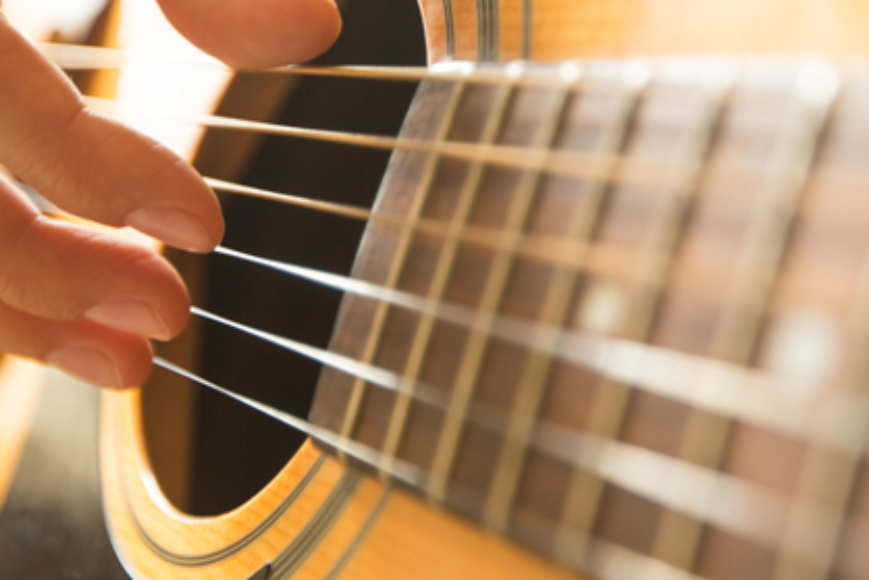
Length of the fret wire at x=753, y=281, in inches? -> 2.0
Who's farther from the camera here, the fret wire at x=753, y=281 or the sound hole at x=265, y=298? -> sound hole
